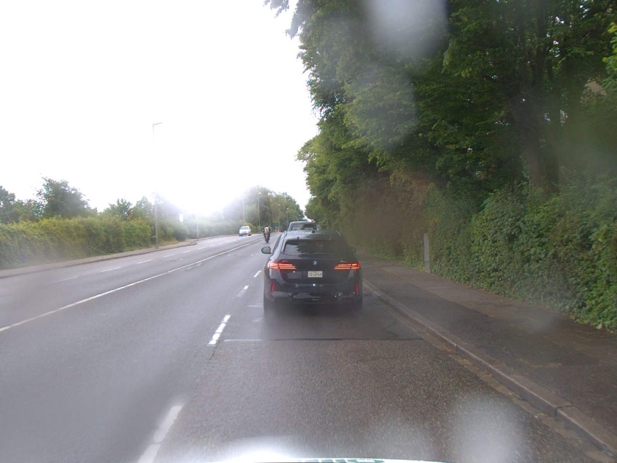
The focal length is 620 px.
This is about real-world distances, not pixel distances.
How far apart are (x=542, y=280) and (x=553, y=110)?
349cm

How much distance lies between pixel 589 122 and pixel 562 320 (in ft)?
9.47

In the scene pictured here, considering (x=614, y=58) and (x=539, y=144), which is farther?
(x=539, y=144)

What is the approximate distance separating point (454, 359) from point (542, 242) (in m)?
4.08

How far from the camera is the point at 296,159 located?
75207mm

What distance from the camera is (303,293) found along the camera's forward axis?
10685 mm

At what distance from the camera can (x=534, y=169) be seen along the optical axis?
42.5 ft

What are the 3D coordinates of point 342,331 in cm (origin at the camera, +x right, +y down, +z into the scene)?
(58, 162, 1061)

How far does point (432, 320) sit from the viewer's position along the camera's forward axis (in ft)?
32.9

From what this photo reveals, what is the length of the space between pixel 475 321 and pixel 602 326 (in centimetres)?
179

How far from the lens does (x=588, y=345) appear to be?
7.54 m

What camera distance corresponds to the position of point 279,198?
10750mm

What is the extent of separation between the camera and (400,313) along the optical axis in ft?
37.3

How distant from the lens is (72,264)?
100 ft

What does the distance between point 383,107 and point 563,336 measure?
12.6 metres

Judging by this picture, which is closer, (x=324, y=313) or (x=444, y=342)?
(x=444, y=342)

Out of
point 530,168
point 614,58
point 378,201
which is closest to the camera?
point 614,58

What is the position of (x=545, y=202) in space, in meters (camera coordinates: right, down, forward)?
(4.17, -0.48, 10.98)

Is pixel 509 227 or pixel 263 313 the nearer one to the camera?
pixel 263 313

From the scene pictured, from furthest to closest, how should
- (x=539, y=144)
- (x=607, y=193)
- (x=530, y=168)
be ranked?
1. (x=539, y=144)
2. (x=530, y=168)
3. (x=607, y=193)

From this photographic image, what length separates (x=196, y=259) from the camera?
30.3m

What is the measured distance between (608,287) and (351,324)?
4007 mm

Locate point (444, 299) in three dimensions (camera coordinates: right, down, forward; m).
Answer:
(2.70, 1.30, 12.41)
